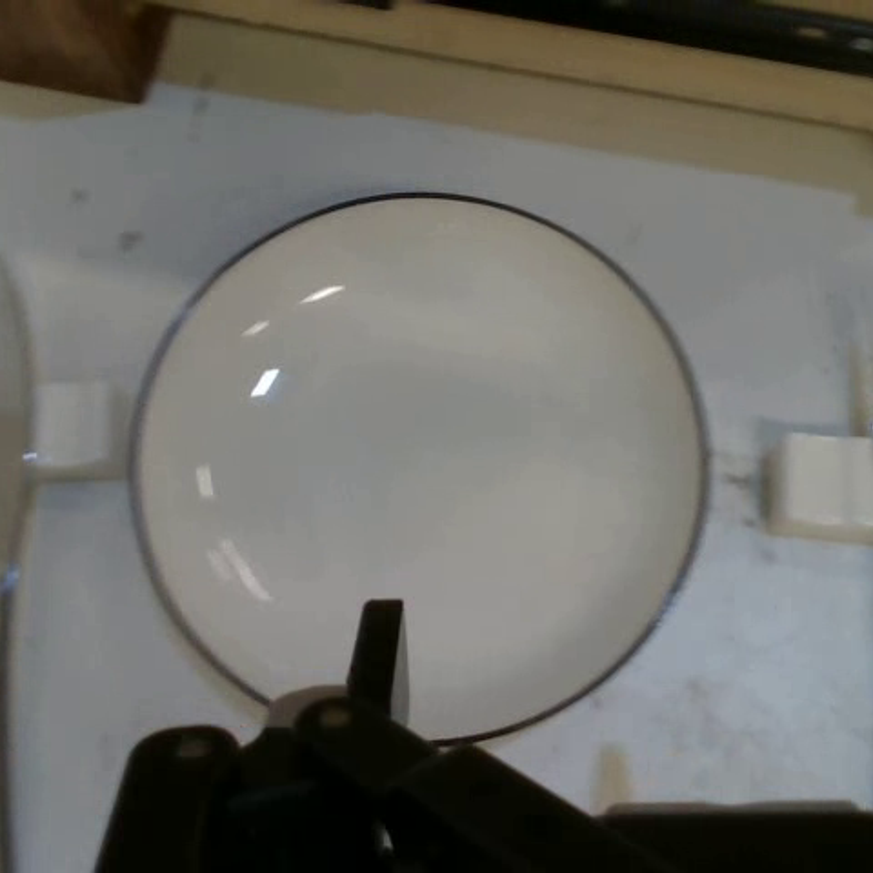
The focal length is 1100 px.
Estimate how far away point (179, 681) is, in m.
0.362
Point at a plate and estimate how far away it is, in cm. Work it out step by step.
Pixel: (421, 401)
Edge pixels: (142, 398), (701, 524)
Size in pixels = sqrt((701 - 142)**2 + (524 - 398)**2) = 573 px
True size ~ 18.3 cm
Distance from the camera = focal length * true size / size in pixels = 1100 * 18.3 / 573 = 35.1 cm
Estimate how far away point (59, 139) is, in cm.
42.7
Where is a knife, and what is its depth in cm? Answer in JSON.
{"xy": [4, 491], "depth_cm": 38.2}
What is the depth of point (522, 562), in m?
0.367
